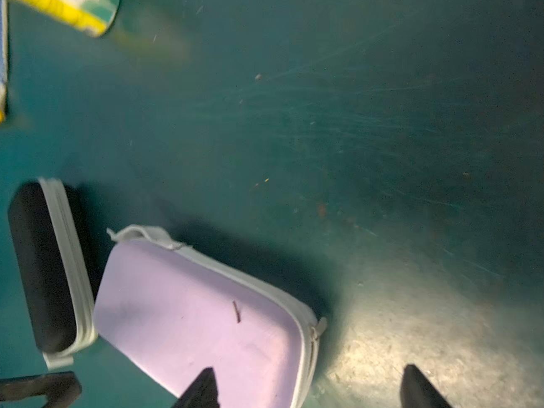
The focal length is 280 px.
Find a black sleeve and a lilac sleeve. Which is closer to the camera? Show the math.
Black sleeve: pixel (40, 270), depth: about 28.9 cm
Lilac sleeve: pixel (205, 335), depth: about 17.2 cm
Compare the depths: 17.2 < 28.9
Closer to the camera: lilac sleeve
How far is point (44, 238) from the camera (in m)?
0.293
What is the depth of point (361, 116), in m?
0.165
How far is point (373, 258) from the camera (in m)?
0.167
